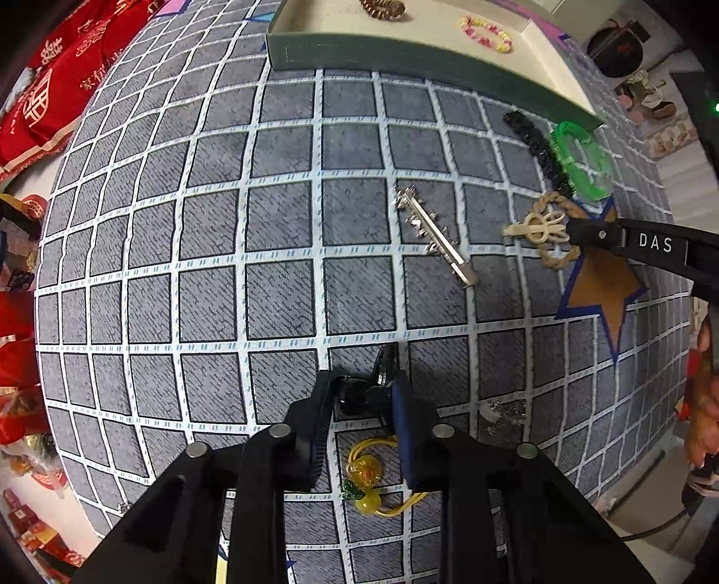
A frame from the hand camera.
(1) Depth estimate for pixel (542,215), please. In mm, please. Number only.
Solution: 133
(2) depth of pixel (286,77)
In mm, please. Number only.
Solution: 119
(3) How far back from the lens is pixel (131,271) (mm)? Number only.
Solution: 102
